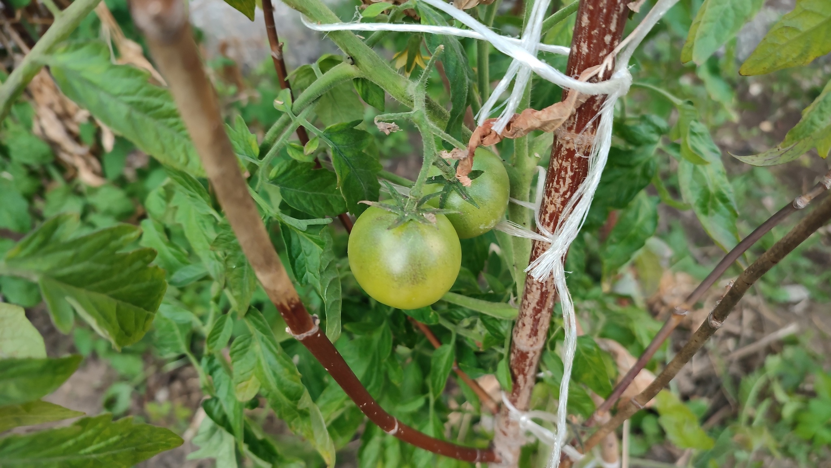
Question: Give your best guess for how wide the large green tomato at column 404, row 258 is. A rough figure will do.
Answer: 6cm or so.

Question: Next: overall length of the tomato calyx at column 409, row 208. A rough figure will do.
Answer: around 5cm

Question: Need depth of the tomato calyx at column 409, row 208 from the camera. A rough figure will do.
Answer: 27cm.

